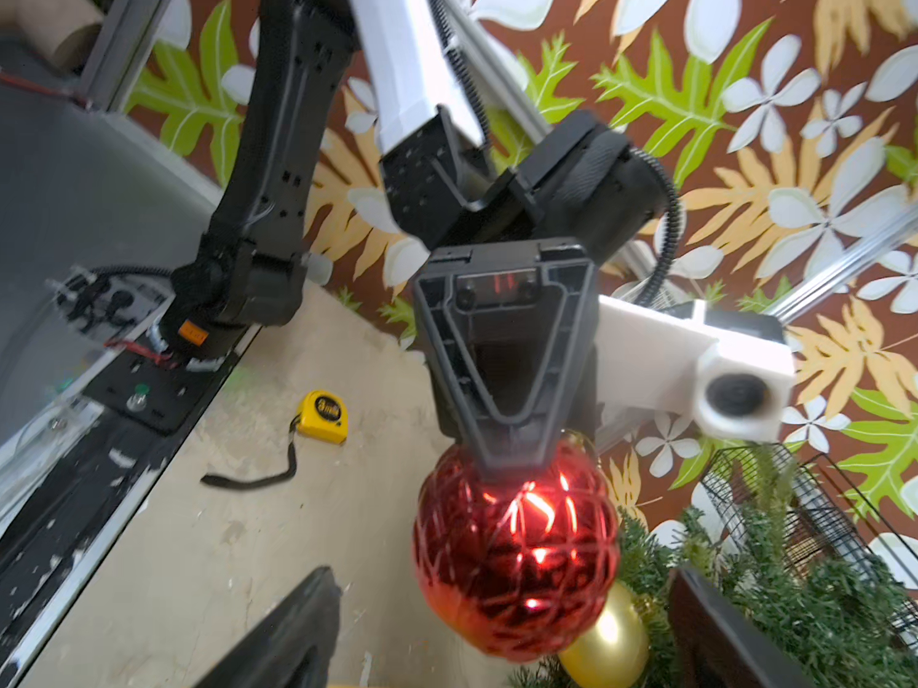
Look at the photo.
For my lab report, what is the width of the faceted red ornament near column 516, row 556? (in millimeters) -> 49 mm
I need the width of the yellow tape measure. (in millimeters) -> 55 mm
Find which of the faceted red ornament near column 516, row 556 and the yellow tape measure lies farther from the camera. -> The yellow tape measure
